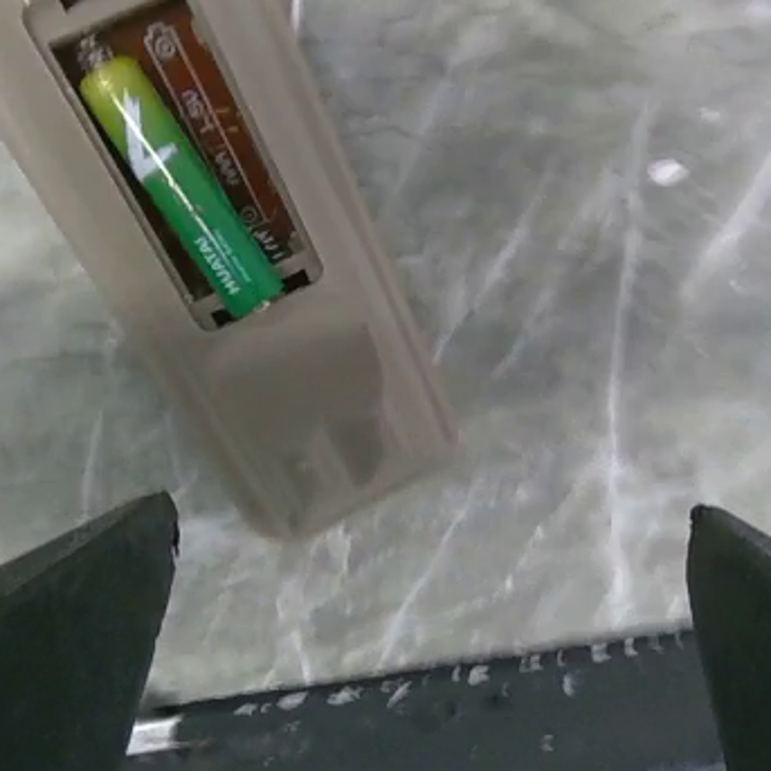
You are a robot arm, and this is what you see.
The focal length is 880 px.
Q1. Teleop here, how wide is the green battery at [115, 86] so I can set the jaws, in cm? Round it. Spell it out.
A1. one centimetre

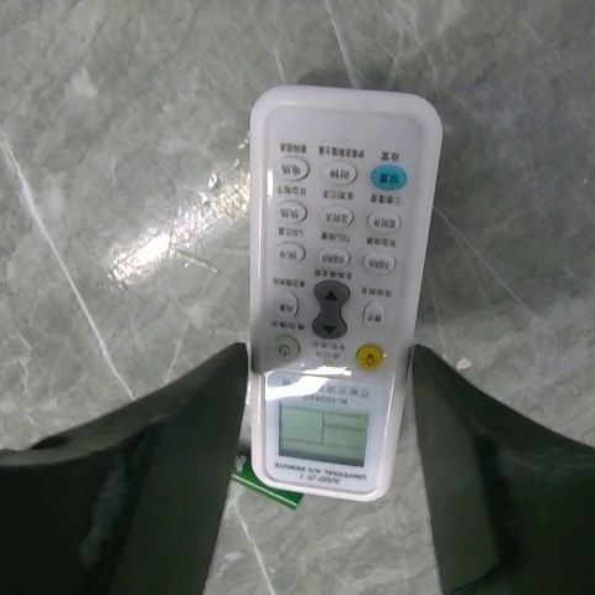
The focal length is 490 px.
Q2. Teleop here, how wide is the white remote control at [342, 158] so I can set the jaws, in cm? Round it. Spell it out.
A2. five centimetres

